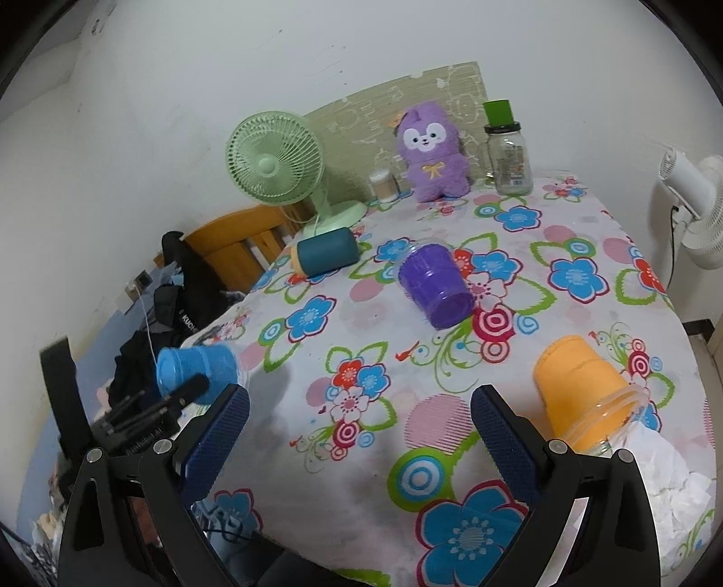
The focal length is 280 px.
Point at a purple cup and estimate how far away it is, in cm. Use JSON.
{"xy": [428, 272], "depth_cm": 27.8}
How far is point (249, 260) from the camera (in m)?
0.961
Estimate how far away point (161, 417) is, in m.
0.151
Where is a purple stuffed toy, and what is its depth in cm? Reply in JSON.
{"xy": [428, 141], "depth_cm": 47.8}
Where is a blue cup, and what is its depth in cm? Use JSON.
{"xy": [214, 361], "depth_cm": 24.0}
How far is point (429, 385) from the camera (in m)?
0.247
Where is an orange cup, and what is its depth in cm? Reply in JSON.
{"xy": [588, 398], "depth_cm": 11.8}
